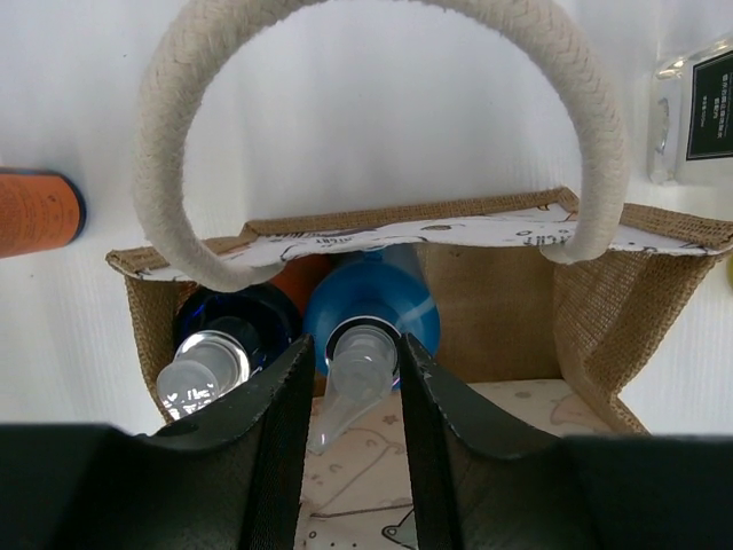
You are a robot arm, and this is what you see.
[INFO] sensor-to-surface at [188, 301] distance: 18 cm
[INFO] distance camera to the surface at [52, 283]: 33 cm
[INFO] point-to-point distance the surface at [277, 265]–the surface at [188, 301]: 4 cm
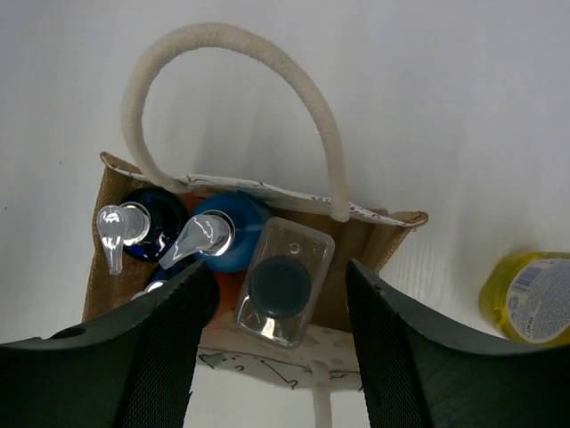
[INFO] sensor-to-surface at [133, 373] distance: 7 cm
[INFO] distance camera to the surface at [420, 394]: 7 cm
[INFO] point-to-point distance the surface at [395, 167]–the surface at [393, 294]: 28 cm
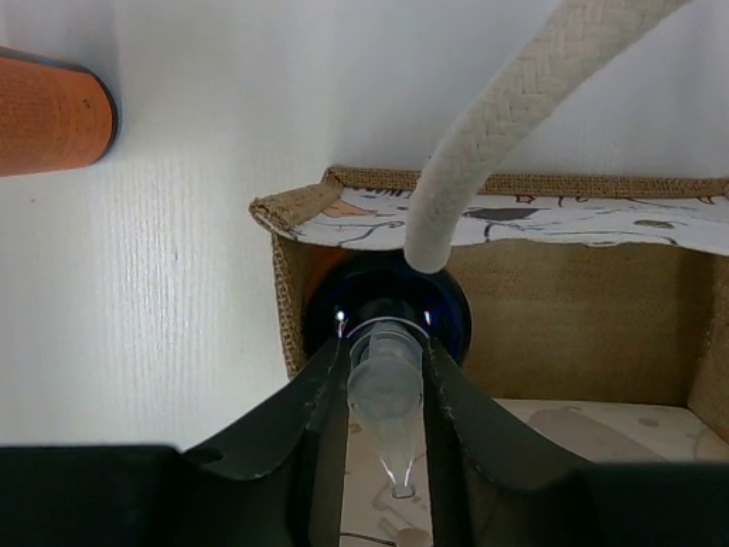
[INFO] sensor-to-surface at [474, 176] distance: 9 cm
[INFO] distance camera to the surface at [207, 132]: 30 cm
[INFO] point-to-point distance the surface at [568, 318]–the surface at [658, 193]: 8 cm
